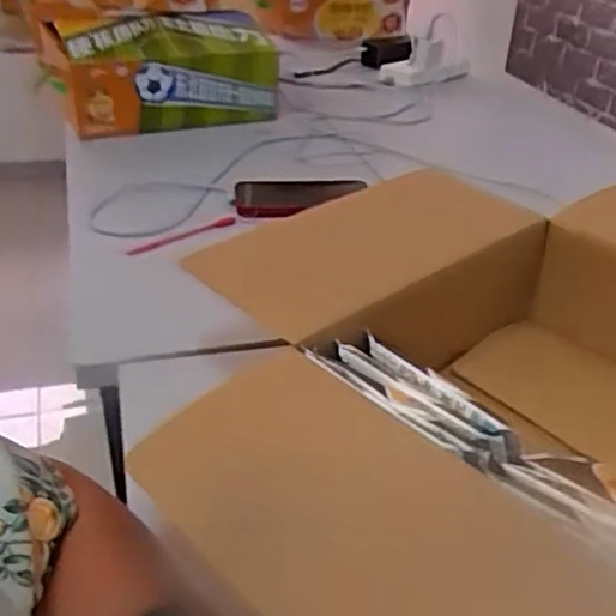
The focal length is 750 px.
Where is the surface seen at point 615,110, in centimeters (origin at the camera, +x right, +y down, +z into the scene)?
(57.8, -37.1, 140.6)

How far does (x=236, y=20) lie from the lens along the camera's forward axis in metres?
1.17

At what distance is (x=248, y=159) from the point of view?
1.03m

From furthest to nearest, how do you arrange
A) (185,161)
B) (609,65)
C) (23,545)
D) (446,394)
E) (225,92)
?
(609,65)
(225,92)
(185,161)
(446,394)
(23,545)

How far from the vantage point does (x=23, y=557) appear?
326 mm

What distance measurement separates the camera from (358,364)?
0.49m

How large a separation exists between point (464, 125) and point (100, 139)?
0.65 meters

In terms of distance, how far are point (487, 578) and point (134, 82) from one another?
83.7 centimetres

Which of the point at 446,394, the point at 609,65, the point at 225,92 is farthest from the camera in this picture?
the point at 609,65

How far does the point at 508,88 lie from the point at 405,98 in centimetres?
45.1

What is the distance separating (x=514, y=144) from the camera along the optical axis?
134.2 cm

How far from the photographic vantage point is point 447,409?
1.541 ft

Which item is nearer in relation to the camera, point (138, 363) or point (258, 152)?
point (138, 363)

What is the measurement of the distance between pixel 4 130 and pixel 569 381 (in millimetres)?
1881

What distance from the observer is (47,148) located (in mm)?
2085

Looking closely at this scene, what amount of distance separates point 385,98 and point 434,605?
3.138 feet

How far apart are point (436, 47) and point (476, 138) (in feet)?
0.65

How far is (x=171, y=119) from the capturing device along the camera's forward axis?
3.604 ft

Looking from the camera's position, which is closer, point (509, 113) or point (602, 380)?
point (602, 380)

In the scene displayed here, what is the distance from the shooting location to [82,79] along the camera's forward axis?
1.05 meters

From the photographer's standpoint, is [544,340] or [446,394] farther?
[544,340]

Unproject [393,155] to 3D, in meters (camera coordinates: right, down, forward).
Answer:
(0.122, -0.217, 1.065)

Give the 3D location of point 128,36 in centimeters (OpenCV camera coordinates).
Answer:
(-26.6, -40.4, 111.2)
